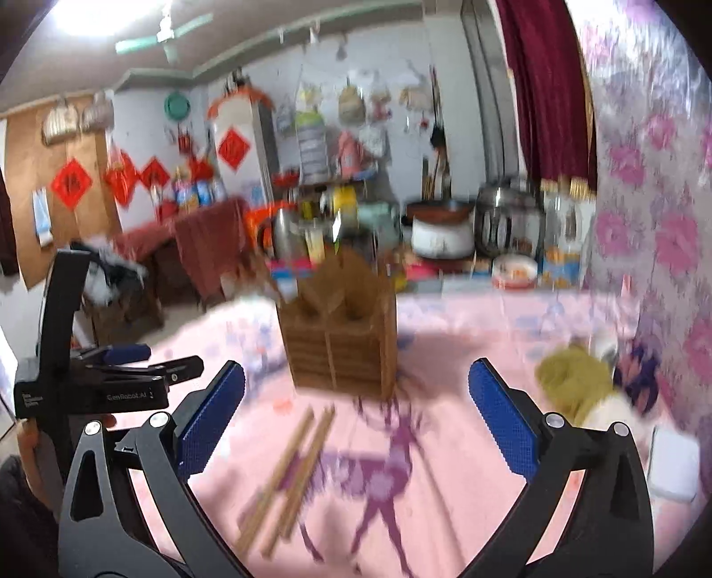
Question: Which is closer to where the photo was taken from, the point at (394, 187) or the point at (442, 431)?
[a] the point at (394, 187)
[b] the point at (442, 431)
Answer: b

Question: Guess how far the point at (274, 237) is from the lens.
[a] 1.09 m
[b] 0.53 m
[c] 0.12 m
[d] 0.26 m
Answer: a

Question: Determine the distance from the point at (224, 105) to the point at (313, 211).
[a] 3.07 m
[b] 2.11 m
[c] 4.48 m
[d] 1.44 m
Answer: d

